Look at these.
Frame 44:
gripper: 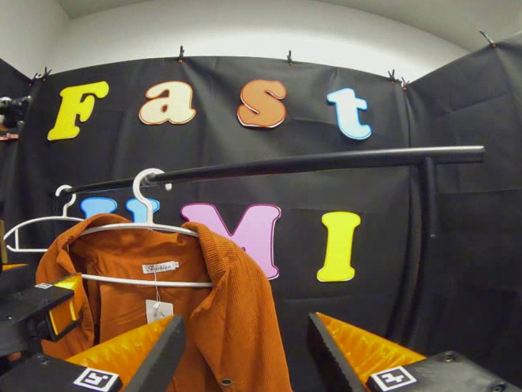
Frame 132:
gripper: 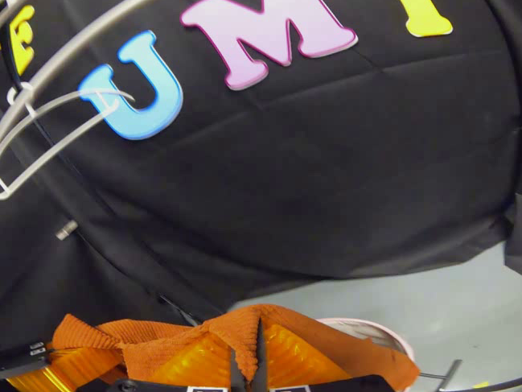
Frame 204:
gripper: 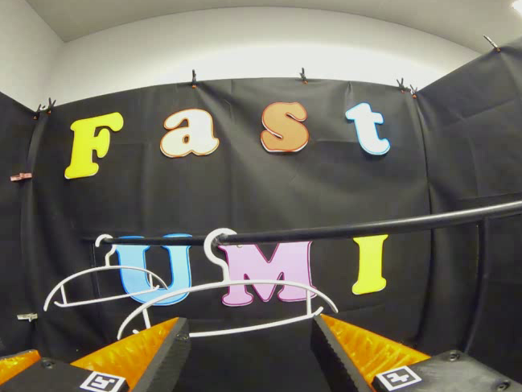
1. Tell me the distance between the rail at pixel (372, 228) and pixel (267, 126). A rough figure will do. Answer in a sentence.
The distance separating the rail at pixel (372, 228) and pixel (267, 126) is roughly 0.80 m.
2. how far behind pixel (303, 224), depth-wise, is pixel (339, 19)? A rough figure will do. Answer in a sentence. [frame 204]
Pixel (339, 19) is more remote from the camera than pixel (303, 224) by 0.57 m.
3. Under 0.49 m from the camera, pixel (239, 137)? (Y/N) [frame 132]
N.
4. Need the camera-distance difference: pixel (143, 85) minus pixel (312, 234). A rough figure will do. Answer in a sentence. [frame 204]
With pixel (312, 234) set to zero depth, pixel (143, 85) sits at 0.81 m.
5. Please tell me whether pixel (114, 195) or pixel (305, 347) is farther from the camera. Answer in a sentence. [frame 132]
Seen from the camera, of pixel (114, 195) and pixel (305, 347) the further one is pixel (114, 195).
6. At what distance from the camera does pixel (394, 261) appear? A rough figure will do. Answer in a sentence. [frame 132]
Pixel (394, 261) sits 0.95 m from the camera.
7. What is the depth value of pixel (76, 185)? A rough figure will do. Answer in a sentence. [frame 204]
Seen from the camera, pixel (76, 185) lies at a depth of 0.82 m.
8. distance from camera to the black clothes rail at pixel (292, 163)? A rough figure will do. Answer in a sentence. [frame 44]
In camera coordinates, the black clothes rail at pixel (292, 163) has a depth of 0.27 m.
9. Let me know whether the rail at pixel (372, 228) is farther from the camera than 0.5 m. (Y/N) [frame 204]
N.
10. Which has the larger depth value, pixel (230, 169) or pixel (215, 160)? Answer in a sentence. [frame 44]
Of pixel (230, 169) and pixel (215, 160), the more distant from the viewpoint is pixel (215, 160).
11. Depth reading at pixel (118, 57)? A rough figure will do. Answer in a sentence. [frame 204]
Pixel (118, 57) is at a depth of 1.13 m.
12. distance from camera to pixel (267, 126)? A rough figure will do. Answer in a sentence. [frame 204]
Measured from the camera, pixel (267, 126) is 0.99 m away.
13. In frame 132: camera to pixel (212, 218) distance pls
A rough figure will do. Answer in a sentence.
By my estimate, pixel (212, 218) is 0.85 m from the camera.
